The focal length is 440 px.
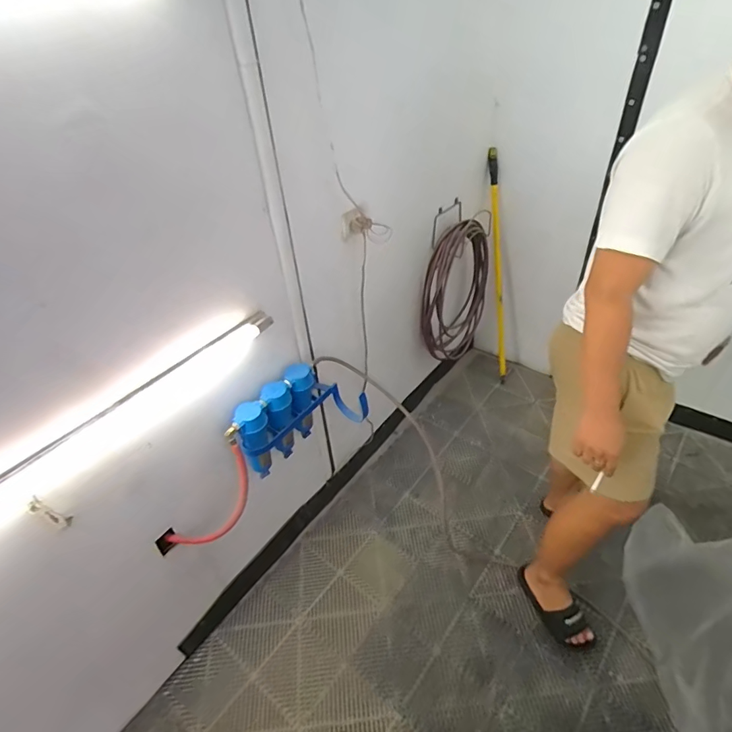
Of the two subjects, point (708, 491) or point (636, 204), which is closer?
point (636, 204)

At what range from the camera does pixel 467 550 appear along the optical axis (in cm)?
162.8

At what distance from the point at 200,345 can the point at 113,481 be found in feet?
1.186

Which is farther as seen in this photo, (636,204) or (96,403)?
(96,403)

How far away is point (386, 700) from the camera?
51.57 inches

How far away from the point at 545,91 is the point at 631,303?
4.787 ft

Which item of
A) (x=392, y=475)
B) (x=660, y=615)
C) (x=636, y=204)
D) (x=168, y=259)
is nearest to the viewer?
(x=636, y=204)

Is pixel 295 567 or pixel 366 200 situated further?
pixel 295 567

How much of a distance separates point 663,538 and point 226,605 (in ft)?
5.113

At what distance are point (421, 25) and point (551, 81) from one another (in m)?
0.790

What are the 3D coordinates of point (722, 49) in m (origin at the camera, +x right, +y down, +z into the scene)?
(1.137, -1.011, 1.417)

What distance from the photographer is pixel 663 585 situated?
1.379 m

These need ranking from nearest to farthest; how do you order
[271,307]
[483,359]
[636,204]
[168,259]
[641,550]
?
[636,204], [168,259], [271,307], [641,550], [483,359]

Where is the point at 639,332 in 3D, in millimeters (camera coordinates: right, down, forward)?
(565, -70, 918)

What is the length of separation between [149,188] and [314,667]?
1413mm

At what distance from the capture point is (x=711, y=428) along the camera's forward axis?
1949 millimetres

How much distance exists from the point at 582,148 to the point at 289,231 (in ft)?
5.122

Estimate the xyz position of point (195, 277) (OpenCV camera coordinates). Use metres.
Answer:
(-0.384, -0.198, 1.000)

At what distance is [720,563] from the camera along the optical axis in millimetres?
1238

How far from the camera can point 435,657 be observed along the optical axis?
4.523ft

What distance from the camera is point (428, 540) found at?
1677mm

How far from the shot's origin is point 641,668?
1.348 m

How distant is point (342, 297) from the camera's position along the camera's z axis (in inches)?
56.08
